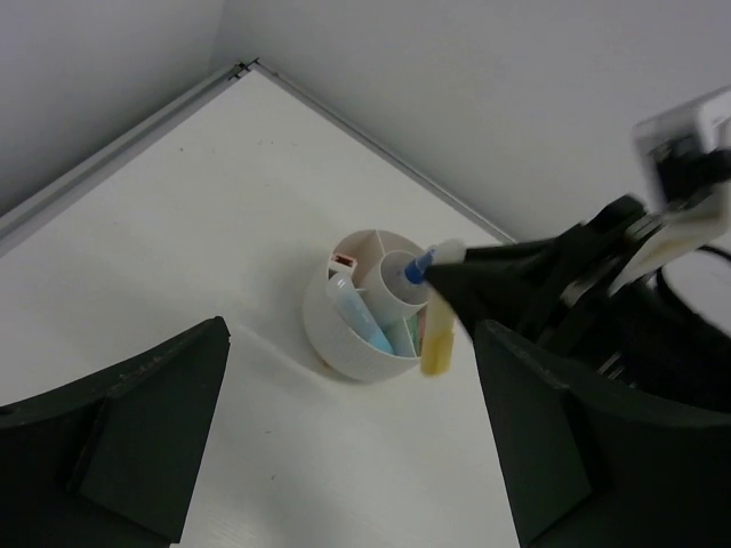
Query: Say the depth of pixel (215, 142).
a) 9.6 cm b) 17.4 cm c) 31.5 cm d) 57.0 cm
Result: d)
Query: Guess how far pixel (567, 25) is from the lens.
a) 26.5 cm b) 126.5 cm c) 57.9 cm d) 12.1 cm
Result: c)
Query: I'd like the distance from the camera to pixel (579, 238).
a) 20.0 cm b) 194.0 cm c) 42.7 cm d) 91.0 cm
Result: a)
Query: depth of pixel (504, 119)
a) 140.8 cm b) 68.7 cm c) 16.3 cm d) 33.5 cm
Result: b)
